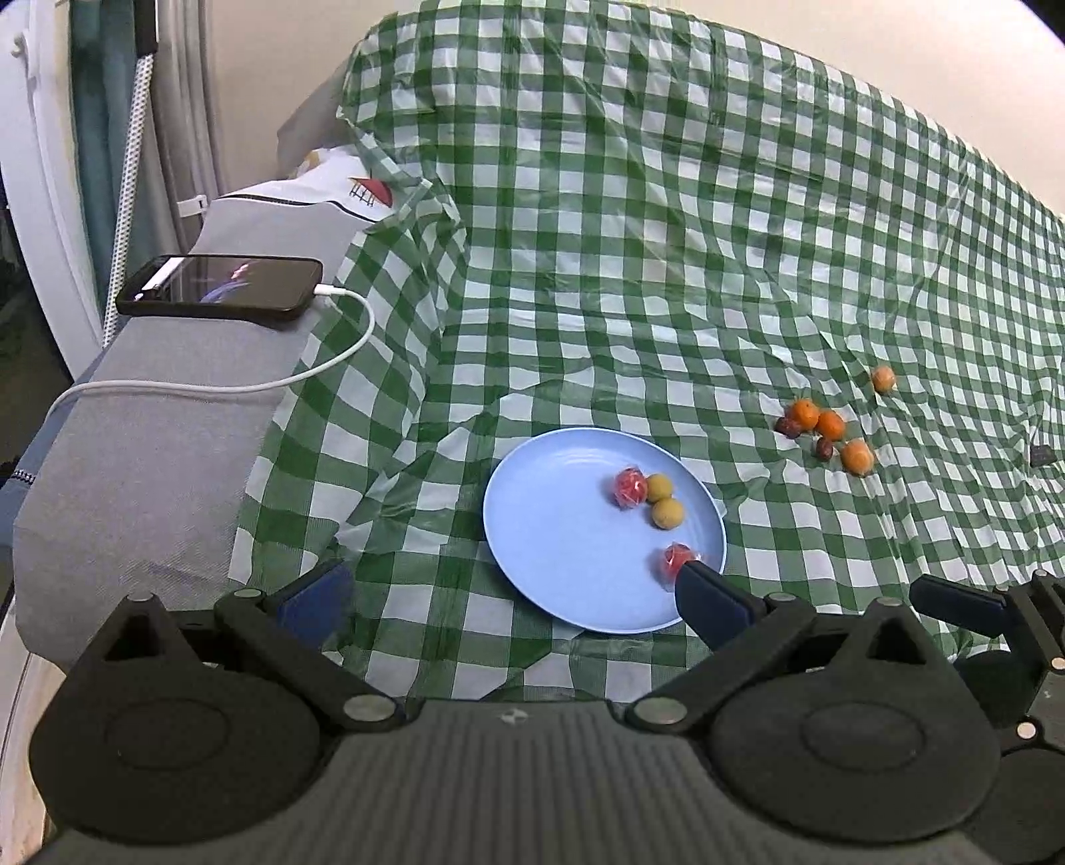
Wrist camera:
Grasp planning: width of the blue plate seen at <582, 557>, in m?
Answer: 0.160
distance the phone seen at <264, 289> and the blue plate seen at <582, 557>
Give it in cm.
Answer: 31.1
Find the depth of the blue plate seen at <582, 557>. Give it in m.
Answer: 0.376
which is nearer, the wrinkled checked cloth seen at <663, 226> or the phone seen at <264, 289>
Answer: phone
